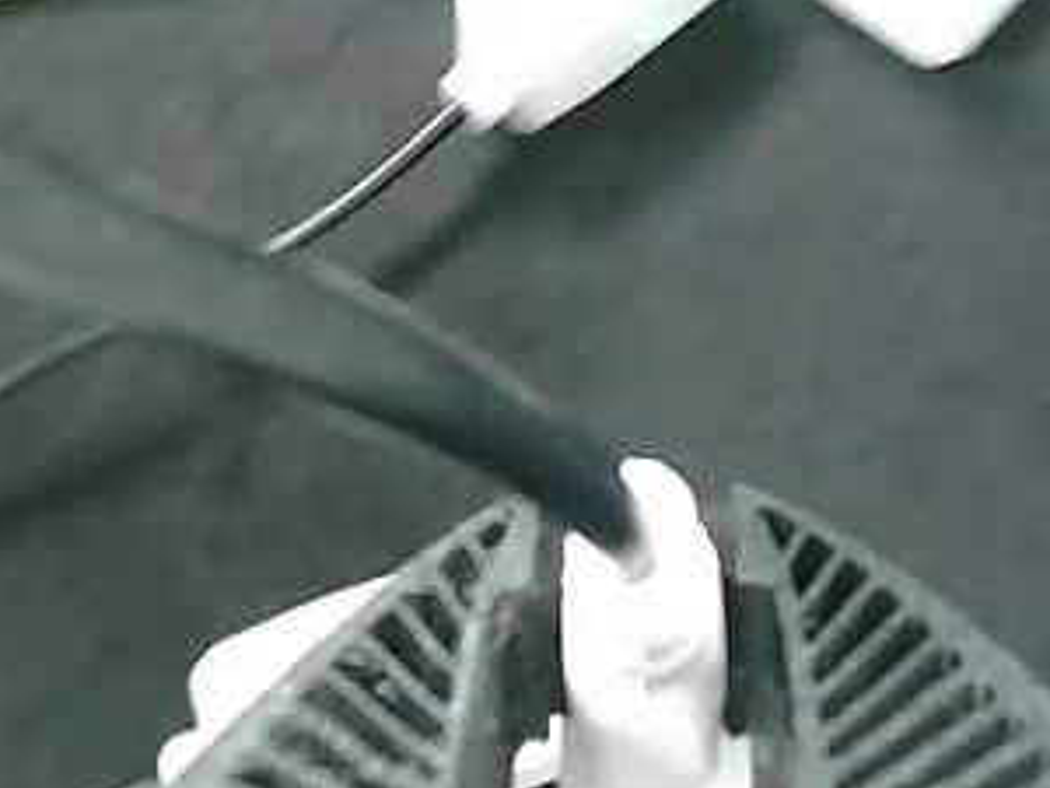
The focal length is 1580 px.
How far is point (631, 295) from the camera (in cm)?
24.3
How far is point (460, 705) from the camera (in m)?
0.103
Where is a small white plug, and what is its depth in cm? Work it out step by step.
Location: (652, 775)
Opposite edges: (565, 660), (726, 660)
Span in the image = 726 - 565 = 161 px
Actual span: about 1.2 cm
Depth = focal length * actual span / span in the image = 1580 * 1.2 / 161 = 11.8 cm
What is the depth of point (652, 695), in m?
0.118
